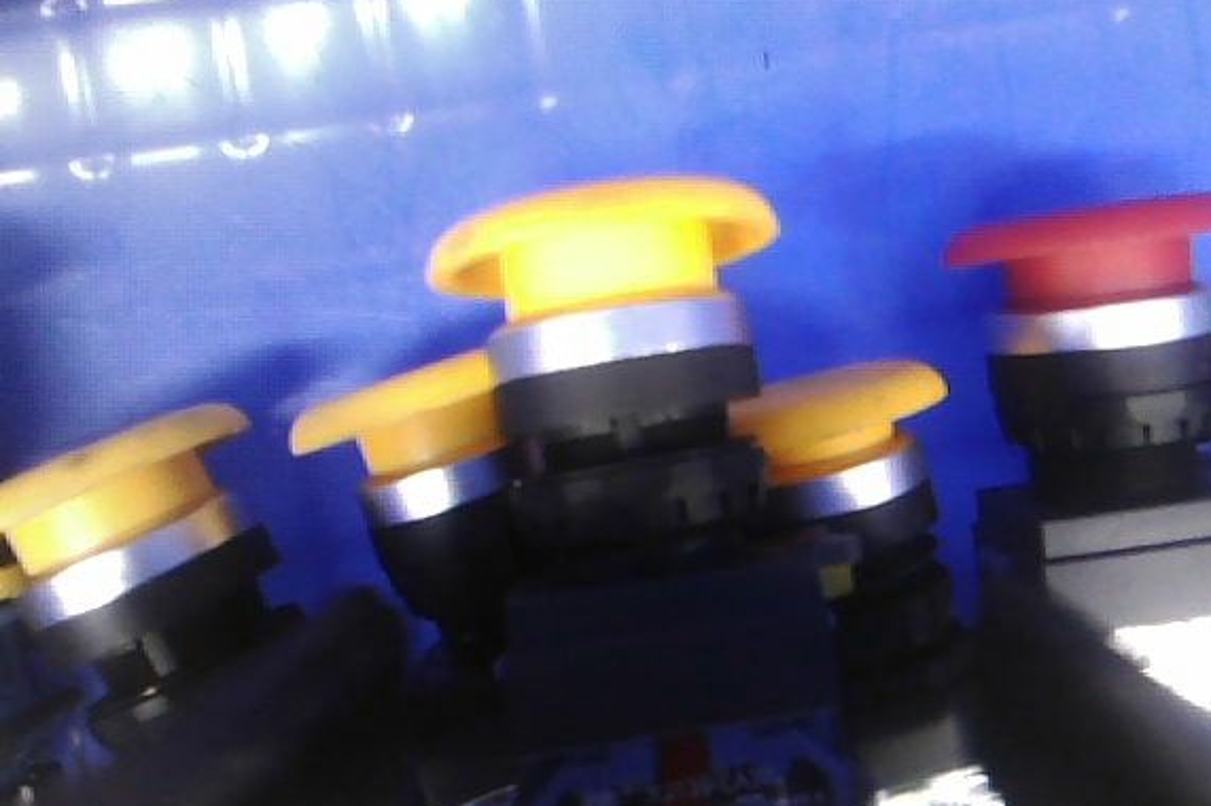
left or right: which way should the red button located at [1118, 251] move to be centred horizontally in the shot? -> left
For the yellow button located at [647, 238], the stationary target, which direction must the red button located at [1118, 251] be moved horizontally in the image? -> left
Can you confirm whether the yellow button located at [647, 238] is narrower than 0.9 inches? Answer yes or no. -> yes
